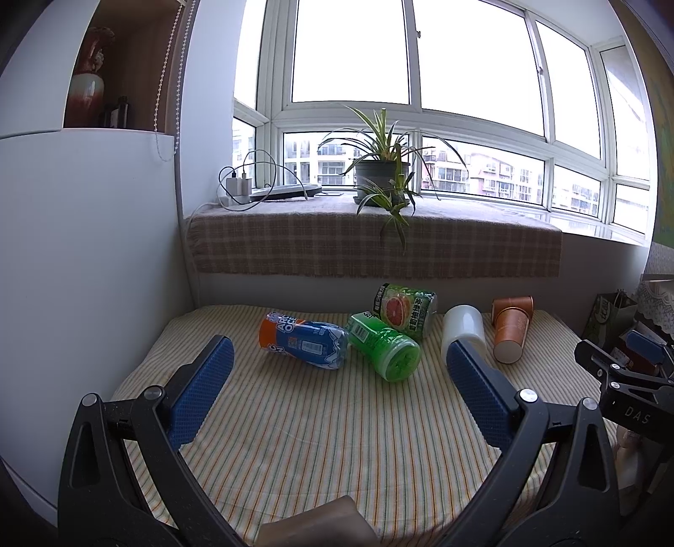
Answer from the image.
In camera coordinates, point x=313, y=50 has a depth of 98 cm.
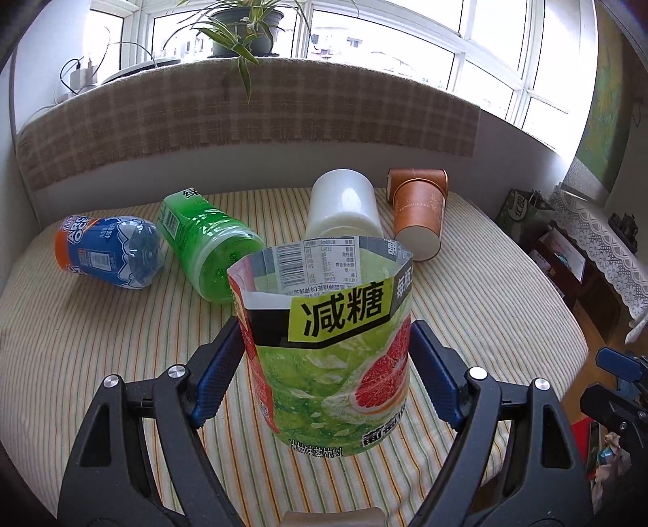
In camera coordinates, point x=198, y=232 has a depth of 17 cm.
